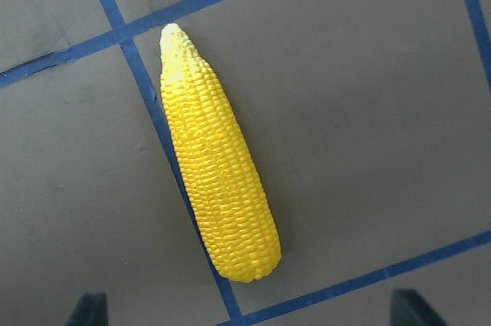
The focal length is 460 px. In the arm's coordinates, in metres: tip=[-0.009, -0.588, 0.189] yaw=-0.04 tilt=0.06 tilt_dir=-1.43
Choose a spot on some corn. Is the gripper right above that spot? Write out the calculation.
Corn: at (220, 176)
Where the gripper would land: (225, 187)
Error right in the image ≈ -0.003 m
Error up in the image ≈ 0.007 m
Image right, in the arm's axes = (cos(yaw), sin(yaw)) = (cos(-0.04), sin(-0.04)) = (0.999, -0.040)
Image up, in the arm's axes = (-sin(yaw), cos(yaw)) = (0.040, 0.999)
Move = error right · image right + error up · image up = -0.003 · (0.999, -0.040) + 0.007 · (0.040, 0.999) = (-0.003, 0.007) m
Target = tip + move = (-0.009, -0.588) + (-0.003, 0.007) = (-0.012, -0.581) m
Length of the move = √((-0.003)² + 0.007²) = 0.008 m
Lined up (within 0.02 m)? 0.008 < 0.02, so yes
